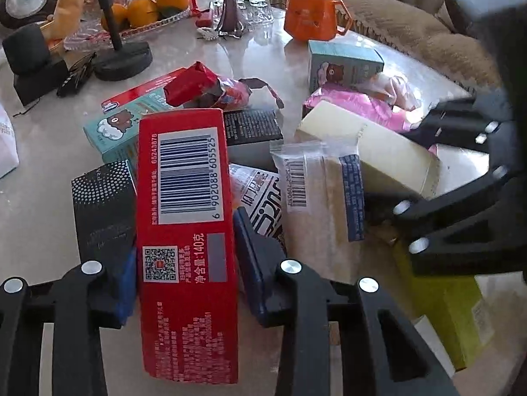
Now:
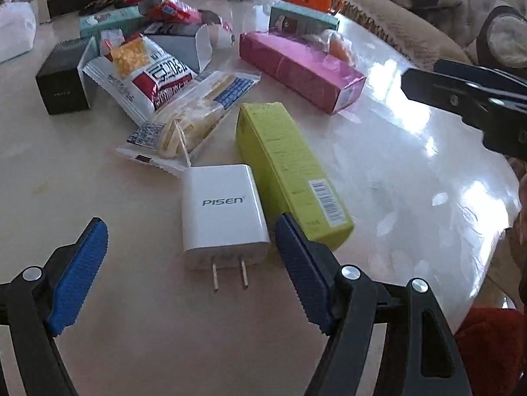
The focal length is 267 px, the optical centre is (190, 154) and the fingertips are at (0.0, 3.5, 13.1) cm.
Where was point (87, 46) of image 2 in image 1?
[129, 193]
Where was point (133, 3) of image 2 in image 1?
[179, 102]
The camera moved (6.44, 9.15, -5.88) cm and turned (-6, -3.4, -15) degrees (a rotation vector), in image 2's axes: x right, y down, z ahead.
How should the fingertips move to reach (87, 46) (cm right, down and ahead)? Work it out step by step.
In image 1: (129, 193)
Lens distortion: too large to triangulate
Depth ~ 21.0 cm
Right of the camera ~ -9.0 cm
Down from the camera ~ -9.5 cm
Offset = (right, down, depth) - fingertips = (-9.0, -9.5, 21.0) - (0.0, 3.5, 13.1) = (-9.0, -13.0, 7.9) cm
Between the fingers? no
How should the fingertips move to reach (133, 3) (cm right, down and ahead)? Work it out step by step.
In image 1: (179, 102)
Lens distortion: too large to triangulate
Depth ~ 21.2 cm
Right of the camera ~ -5.1 cm
Down from the camera ~ -13.7 cm
Offset = (right, down, depth) - fingertips = (-5.1, -13.7, 21.2) - (0.0, 3.5, 13.1) = (-5.1, -17.2, 8.1) cm
Between the fingers? no
